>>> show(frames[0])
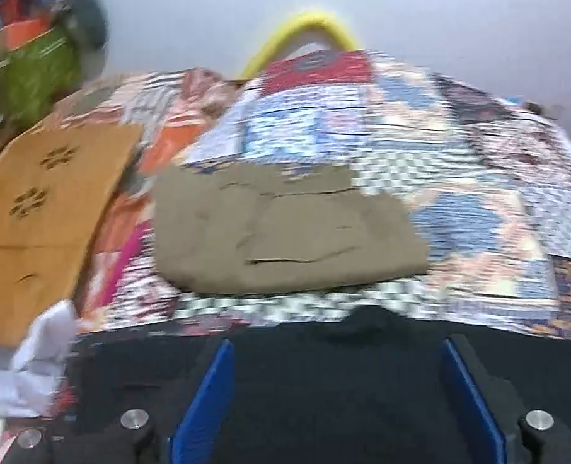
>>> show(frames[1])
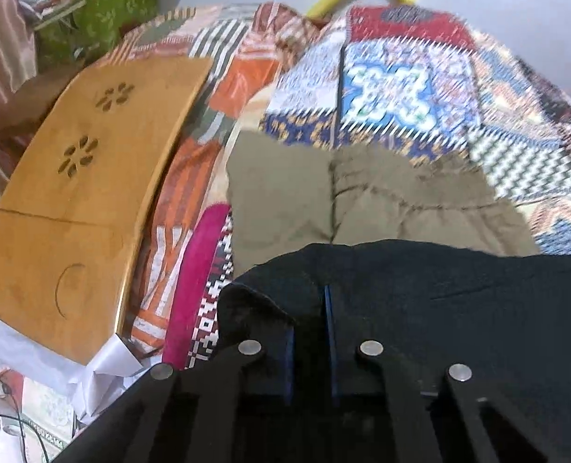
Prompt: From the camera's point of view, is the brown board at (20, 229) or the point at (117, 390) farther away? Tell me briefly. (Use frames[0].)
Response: The brown board at (20, 229), I'd say.

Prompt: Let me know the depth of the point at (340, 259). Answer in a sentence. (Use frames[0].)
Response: The depth is 40.2 cm.

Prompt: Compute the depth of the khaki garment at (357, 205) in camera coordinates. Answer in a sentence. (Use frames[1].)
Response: Its depth is about 21.7 cm.

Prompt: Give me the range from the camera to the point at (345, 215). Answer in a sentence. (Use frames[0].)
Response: It's about 46.0 cm away.

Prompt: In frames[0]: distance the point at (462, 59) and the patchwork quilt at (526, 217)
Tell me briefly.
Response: Around 136.2 cm.

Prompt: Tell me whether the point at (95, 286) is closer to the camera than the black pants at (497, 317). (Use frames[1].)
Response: Nope.

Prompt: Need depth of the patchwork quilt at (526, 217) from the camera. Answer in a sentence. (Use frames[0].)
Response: Its depth is about 43.6 cm.

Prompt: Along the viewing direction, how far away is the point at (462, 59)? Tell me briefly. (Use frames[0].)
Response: Maybe 147.4 cm.

